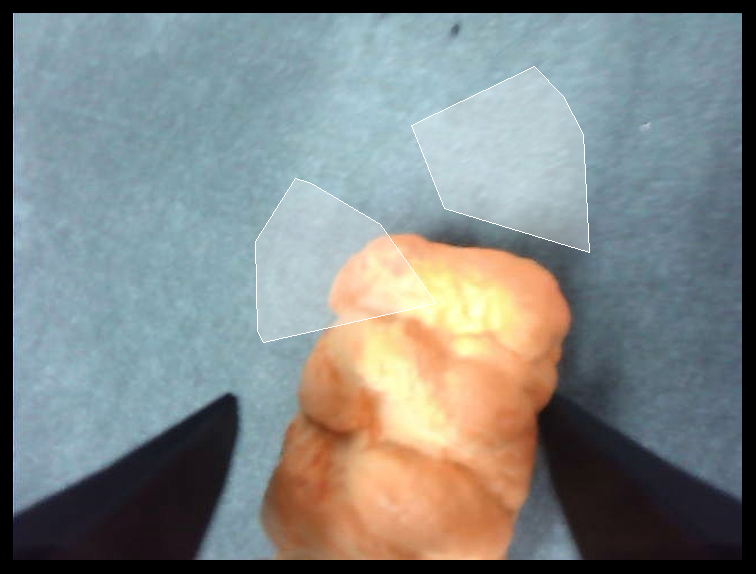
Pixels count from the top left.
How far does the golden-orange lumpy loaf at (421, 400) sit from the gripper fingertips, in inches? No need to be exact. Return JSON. {"answer_in": 1}
